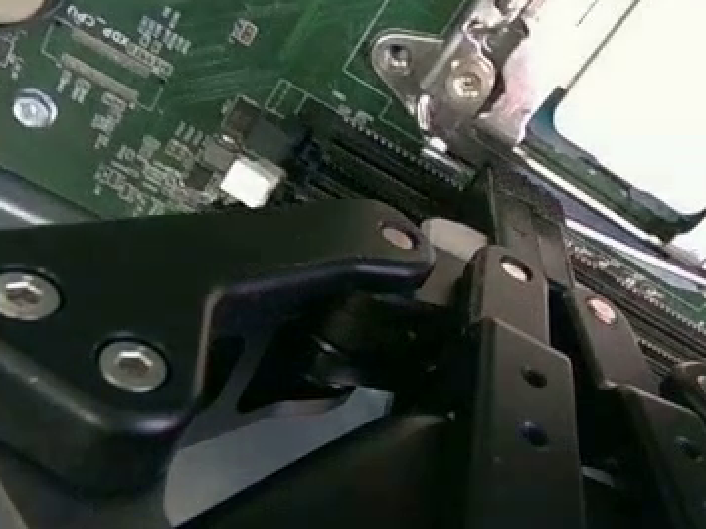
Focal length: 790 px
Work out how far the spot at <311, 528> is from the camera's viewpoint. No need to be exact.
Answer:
7 cm
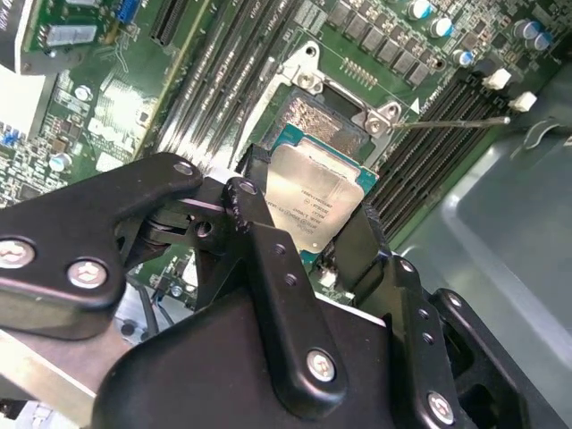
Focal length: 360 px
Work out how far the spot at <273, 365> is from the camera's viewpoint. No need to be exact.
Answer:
6 cm
